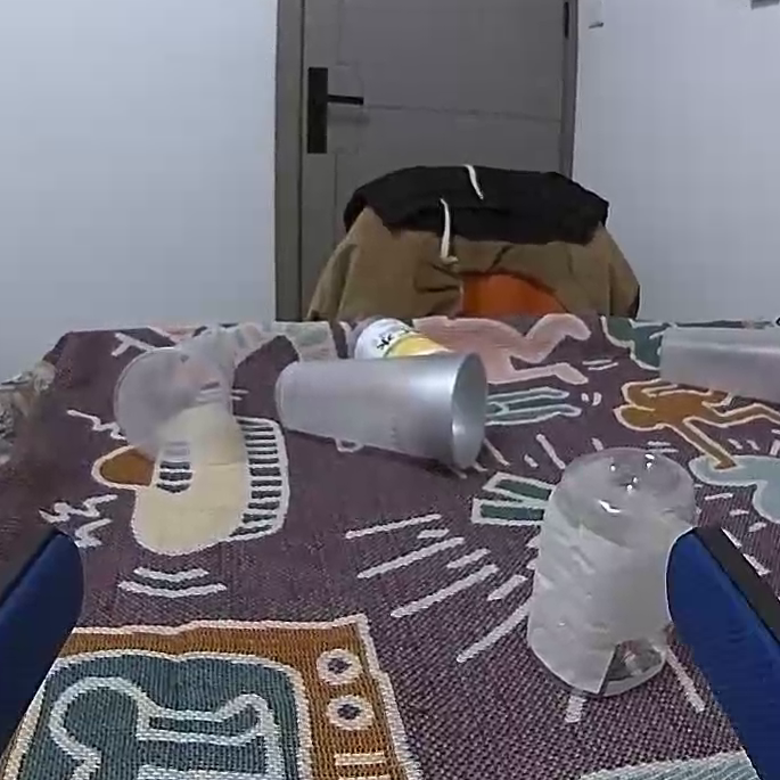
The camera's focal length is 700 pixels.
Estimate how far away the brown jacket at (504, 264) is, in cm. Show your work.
Real size ≈ 56.5 cm
Edge pixels: (327, 264), (626, 264)
Apparent size = 626 − 327 = 299 px
Distance from the camera = focal length × real size ÷ apparent size = 700 × 56.5 ÷ 299 = 132.3 cm
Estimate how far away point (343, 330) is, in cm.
69.8
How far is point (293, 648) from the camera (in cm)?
31.0
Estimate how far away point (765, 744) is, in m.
0.07
